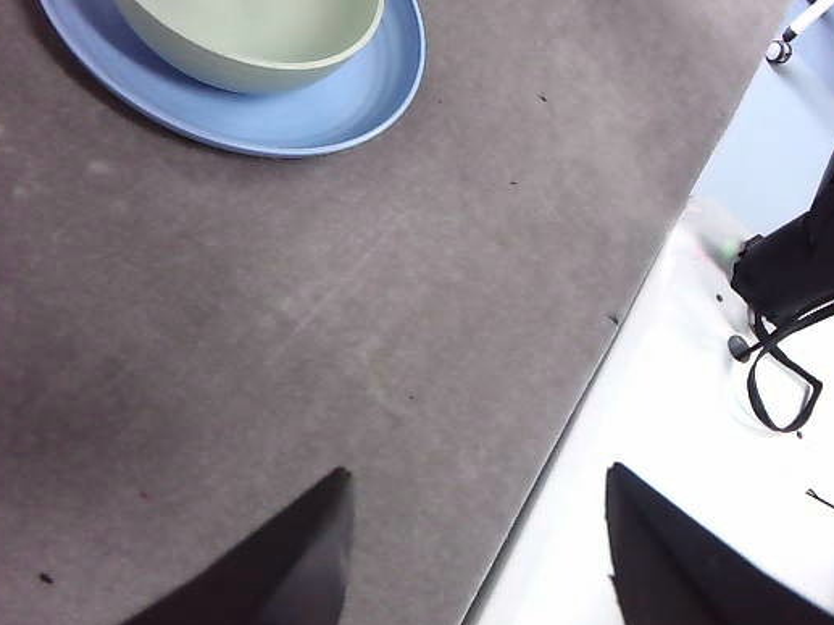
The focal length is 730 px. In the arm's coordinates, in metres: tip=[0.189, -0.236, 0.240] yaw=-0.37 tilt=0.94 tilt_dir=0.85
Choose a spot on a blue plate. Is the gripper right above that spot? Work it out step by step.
Blue plate: pixel (346, 109)
Spot straight below the gripper: (257, 621)
Gap right in the image ≈ 0.008 m
Gap up in the image ≈ 0.263 m
Image right, in the arm's axes = (cos(yaw), sin(yaw)) = (cos(-0.37), sin(-0.37)) = (0.932, -0.362)
Image up, in the arm's axes = (-sin(yaw), cos(yaw)) = (0.362, 0.932)
Move = gap right × image right + gap up × image up = 0.008 × (0.932, -0.362) + 0.263 × (0.362, 0.932) = (0.103, 0.242) m
Target = tip + move = (0.189, -0.236) + (0.103, 0.242) = (0.292, 0.006) m
Distance to move = √(0.103² + 0.242²) = 0.263 m
Lined up (within 0.02 m)? 0.263 ≥ 0.02, so no
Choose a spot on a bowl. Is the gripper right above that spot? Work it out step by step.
Bowl: pixel (255, 7)
Spot straight below the gripper: (257, 621)
Gap right in the image ≈ -0.049 m
Gap up in the image ≈ 0.312 m
Image right, in the arm's axes = (cos(yaw), sin(yaw)) = (cos(-0.37), sin(-0.37)) = (0.932, -0.362)
Image up, in the arm's axes = (-sin(yaw), cos(yaw)) = (0.362, 0.932)
Move = gap right × image right + gap up × image up = -0.049 × (0.932, -0.362) + 0.312 × (0.362, 0.932) = (0.067, 0.309) m
Target = tip + move = (0.189, -0.236) + (0.067, 0.309) = (0.256, 0.073) m
Distance to move = √(0.067² + 0.309²) = 0.316 m
Lined up (within 0.02 m)? 0.316 ≥ 0.02, so no
